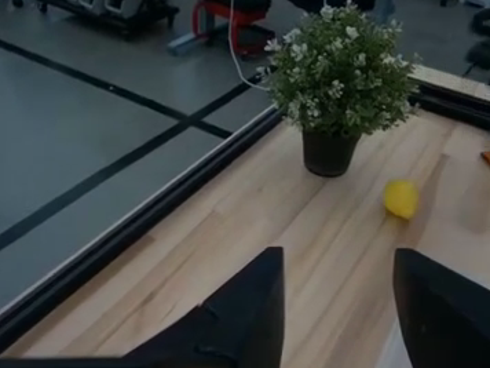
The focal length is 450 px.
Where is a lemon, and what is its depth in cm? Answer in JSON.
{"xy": [402, 199], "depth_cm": 55.8}
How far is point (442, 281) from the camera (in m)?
0.09
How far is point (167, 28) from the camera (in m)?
3.31
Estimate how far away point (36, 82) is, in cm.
254.3
